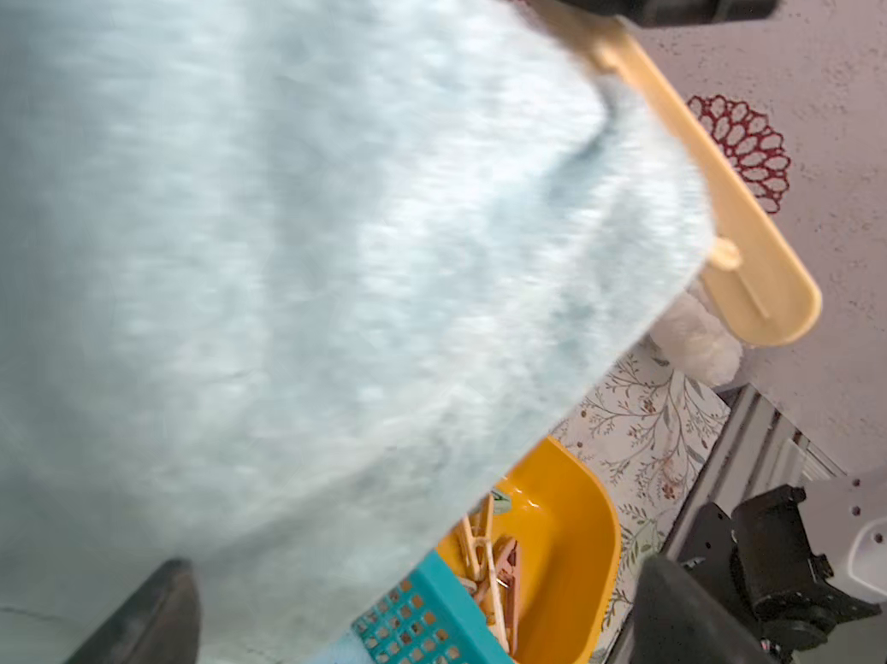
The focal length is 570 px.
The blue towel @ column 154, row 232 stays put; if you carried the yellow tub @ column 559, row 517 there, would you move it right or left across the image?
left
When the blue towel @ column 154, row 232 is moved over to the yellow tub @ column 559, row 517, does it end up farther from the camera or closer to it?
farther
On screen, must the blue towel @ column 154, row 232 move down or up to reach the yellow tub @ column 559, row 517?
down
